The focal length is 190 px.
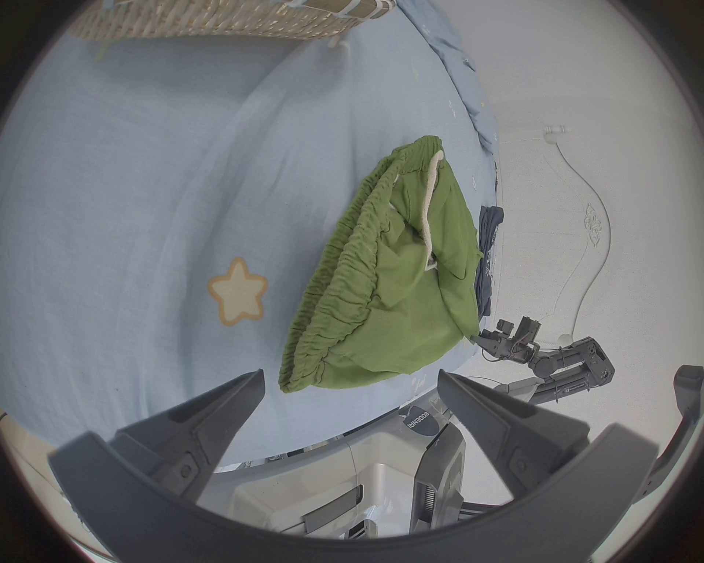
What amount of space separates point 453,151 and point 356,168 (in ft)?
1.114

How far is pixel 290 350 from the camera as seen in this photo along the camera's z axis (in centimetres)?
11.2

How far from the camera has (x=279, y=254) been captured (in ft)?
0.388

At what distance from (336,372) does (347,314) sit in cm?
5.5

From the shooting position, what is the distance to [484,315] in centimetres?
71.1

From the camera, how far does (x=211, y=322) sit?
0.091 meters

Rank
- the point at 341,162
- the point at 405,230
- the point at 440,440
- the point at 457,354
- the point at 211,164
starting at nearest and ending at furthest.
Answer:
the point at 211,164 → the point at 341,162 → the point at 405,230 → the point at 440,440 → the point at 457,354

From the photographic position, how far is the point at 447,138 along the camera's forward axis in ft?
1.034

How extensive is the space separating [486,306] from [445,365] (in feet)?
1.445

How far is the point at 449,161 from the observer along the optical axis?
0.323 metres

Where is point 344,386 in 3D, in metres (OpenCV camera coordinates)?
(-0.006, 0.082, 0.137)

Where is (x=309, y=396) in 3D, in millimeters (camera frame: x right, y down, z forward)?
(-35, 97, 143)

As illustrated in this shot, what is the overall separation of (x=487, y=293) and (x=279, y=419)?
0.759 m

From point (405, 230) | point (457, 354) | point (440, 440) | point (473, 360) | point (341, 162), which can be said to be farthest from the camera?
point (473, 360)

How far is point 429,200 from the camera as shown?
160 millimetres

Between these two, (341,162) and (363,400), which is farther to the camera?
(363,400)

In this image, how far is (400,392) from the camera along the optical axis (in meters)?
0.252

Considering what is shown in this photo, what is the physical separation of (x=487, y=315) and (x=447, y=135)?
71.5 cm

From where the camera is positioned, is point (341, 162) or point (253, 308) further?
point (341, 162)

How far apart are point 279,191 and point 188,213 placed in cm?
5.7

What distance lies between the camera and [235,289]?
0.101 meters

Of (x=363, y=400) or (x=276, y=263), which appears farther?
(x=363, y=400)

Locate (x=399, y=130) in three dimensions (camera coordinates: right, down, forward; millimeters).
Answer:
(60, -190, 197)
